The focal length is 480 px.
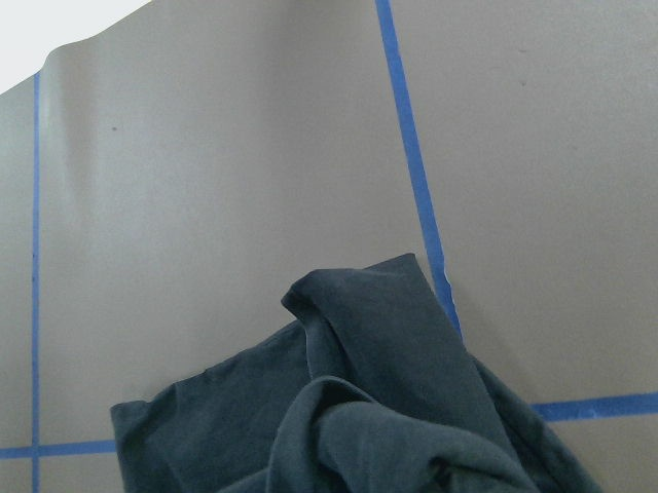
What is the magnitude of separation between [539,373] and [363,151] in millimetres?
175

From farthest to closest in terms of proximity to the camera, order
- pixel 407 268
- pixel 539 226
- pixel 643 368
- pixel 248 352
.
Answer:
pixel 248 352 → pixel 407 268 → pixel 539 226 → pixel 643 368

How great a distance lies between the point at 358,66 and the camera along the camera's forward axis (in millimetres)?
341

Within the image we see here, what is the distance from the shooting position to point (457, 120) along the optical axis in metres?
0.298

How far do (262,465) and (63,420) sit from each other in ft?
0.726

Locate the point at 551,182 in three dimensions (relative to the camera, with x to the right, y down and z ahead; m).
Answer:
(0.125, -0.036, 0.269)

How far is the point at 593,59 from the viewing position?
0.270m

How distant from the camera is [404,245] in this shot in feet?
0.994

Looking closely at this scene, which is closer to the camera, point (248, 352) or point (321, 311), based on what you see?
point (321, 311)

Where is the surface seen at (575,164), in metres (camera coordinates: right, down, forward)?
(0.137, -0.045, 0.266)

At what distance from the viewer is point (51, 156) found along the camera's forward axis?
494mm

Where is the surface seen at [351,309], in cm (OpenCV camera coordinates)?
(1.2, 3.6, 26.6)

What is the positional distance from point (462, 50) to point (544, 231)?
0.129m

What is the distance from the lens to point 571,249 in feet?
0.851

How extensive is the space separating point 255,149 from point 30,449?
353 millimetres

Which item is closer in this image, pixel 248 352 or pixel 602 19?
pixel 602 19

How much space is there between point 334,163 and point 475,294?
0.131 m

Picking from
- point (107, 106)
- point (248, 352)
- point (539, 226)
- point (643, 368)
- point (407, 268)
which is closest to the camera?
point (643, 368)

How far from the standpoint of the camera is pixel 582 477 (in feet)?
0.779

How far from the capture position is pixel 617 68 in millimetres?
264

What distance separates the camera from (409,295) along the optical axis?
0.270 m

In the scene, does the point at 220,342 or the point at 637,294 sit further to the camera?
the point at 220,342

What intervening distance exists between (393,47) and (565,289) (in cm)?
19.7
